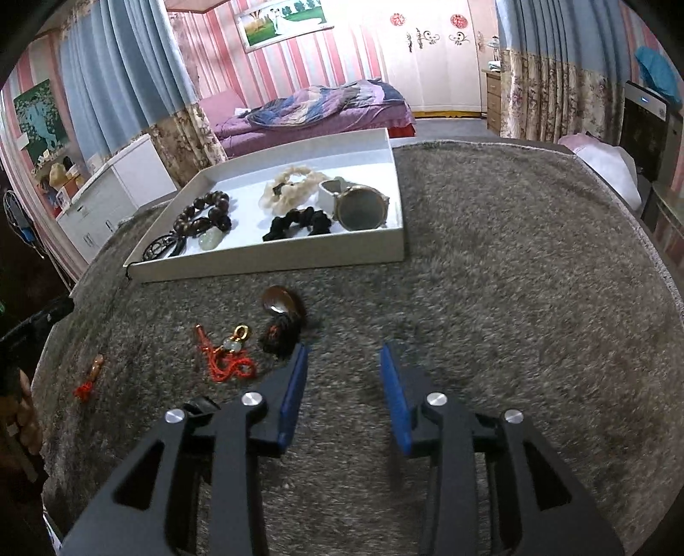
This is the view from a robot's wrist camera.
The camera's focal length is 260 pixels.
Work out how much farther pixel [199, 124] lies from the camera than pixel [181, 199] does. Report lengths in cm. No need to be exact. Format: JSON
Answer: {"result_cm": 83}
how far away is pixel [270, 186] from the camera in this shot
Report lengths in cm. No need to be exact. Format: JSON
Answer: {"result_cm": 30}
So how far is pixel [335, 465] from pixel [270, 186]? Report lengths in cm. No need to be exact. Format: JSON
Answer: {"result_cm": 29}
